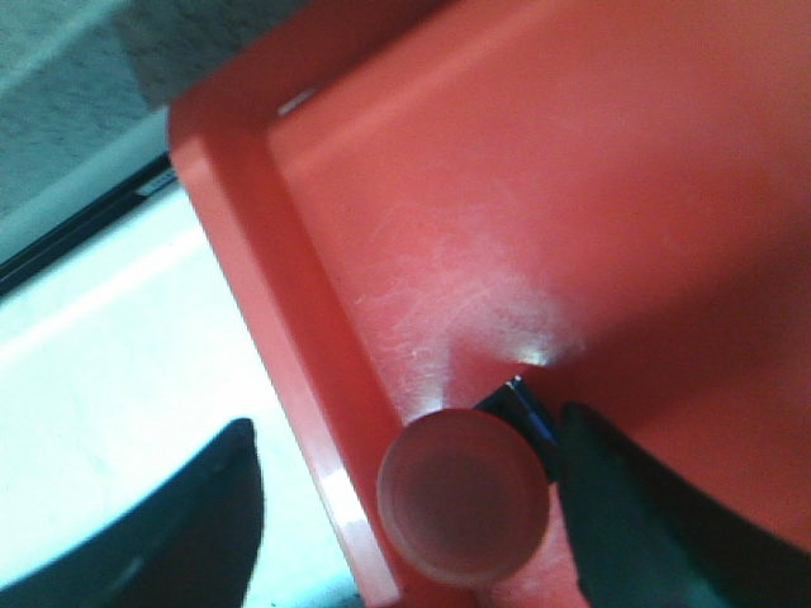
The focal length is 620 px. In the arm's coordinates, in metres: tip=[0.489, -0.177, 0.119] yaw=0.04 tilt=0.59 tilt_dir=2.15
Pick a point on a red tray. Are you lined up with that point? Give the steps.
Red tray: at (553, 193)
Spot straight below the gripper: (422, 455)
Gap right in the picture ≈ 0.022 m
Gap up in the picture ≈ 0.069 m
Picture right, in the arm's axes = (cos(yaw), sin(yaw)) = (cos(0.04), sin(0.04)) = (0.999, 0.040)
Picture up, in the arm's axes = (-sin(yaw), cos(yaw)) = (-0.040, 0.999)
Move = gap right · picture right + gap up · picture up = 0.022 · (0.999, 0.040) + 0.069 · (-0.040, 0.999) = (0.019, 0.070) m
New position = tip + move = (0.489, -0.177) + (0.019, 0.070) = (0.508, -0.107) m
Length of the move = √(0.019² + 0.070²) = 0.073 m
Lined up (within 0.02 m)? 0.073 ≥ 0.02, so no
